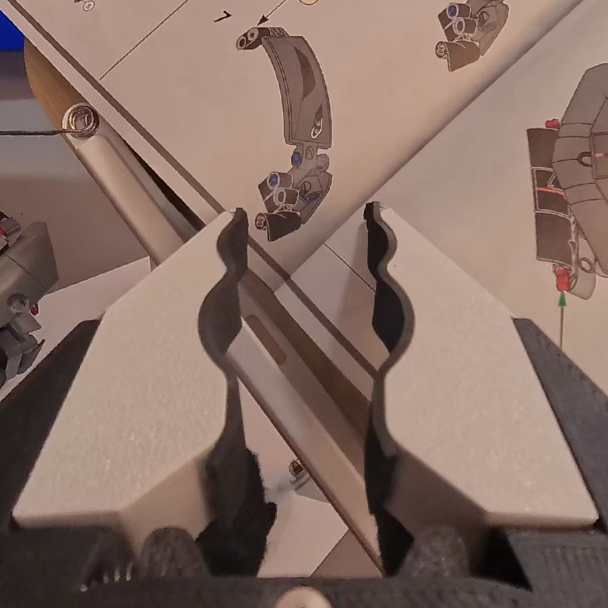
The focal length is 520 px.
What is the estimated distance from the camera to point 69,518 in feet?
0.212

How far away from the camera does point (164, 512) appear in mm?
68

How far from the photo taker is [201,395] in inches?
3.11

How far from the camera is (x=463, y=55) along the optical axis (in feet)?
0.511

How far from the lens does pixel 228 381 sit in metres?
0.081

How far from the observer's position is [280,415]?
0.161m

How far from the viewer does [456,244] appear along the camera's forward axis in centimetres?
14.8

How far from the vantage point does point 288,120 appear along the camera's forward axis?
154 millimetres

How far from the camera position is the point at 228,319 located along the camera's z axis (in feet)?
0.343
